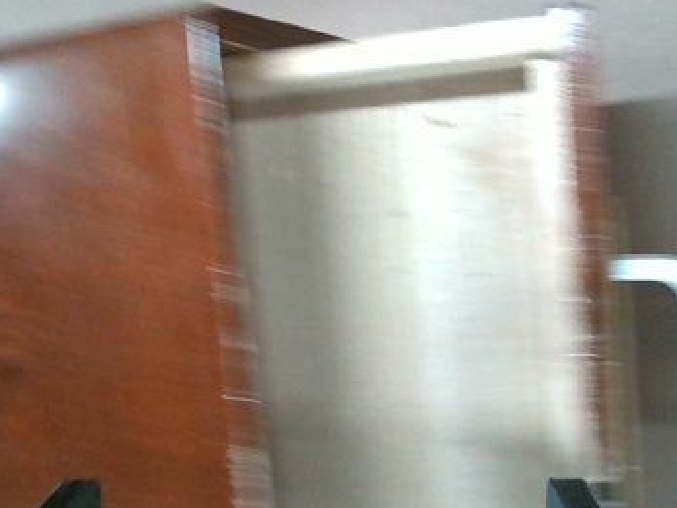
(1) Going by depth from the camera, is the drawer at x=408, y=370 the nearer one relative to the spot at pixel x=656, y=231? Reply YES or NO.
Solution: YES
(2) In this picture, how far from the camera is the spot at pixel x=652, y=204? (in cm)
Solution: Roughly 38.0 centimetres from the viewpoint.
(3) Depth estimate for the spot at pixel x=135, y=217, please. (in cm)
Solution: 25.1 centimetres.
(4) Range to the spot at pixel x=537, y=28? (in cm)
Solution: Approximately 23.0 centimetres.
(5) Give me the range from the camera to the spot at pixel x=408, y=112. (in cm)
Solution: 26.6 centimetres.
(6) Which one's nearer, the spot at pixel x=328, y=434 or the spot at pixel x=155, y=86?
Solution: The nearer one is the spot at pixel x=155, y=86.
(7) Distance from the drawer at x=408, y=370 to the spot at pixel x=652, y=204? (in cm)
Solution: I get 18.3 centimetres.
